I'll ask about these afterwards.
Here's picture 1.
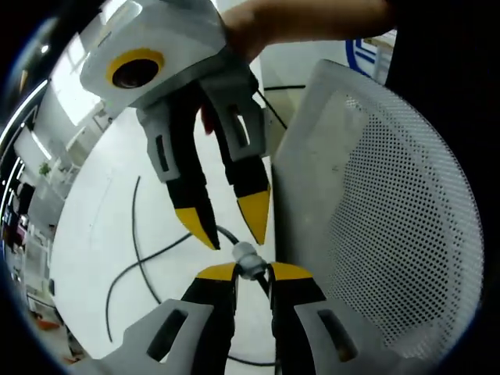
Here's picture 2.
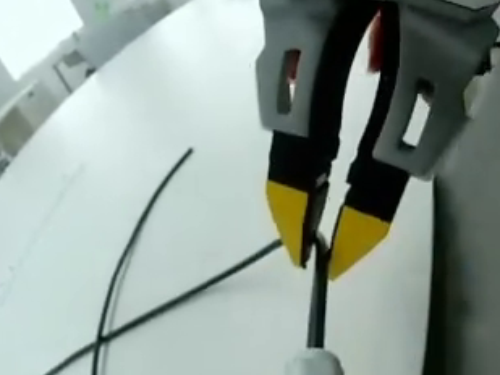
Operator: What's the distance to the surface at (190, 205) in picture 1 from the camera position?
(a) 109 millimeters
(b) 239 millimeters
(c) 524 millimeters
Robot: a
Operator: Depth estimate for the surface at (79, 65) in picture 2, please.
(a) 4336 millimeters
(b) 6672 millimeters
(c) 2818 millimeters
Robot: c
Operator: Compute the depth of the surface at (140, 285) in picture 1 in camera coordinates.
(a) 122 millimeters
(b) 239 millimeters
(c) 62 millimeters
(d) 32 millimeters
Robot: b
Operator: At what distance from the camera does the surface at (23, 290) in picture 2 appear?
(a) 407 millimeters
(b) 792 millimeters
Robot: a
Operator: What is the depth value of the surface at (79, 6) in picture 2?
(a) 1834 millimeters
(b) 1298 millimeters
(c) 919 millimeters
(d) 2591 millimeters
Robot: d
